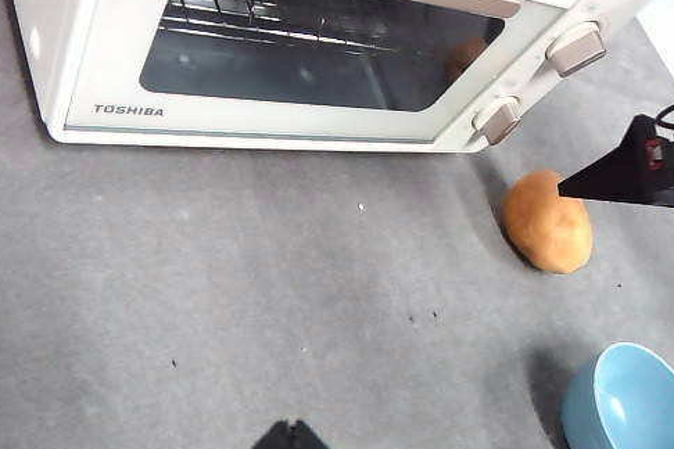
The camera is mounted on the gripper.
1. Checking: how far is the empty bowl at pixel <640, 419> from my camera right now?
It's roughly 51 centimetres from the lens.
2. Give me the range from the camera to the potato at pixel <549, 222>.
53 centimetres.
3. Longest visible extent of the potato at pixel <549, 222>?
I'd guess 9 centimetres.
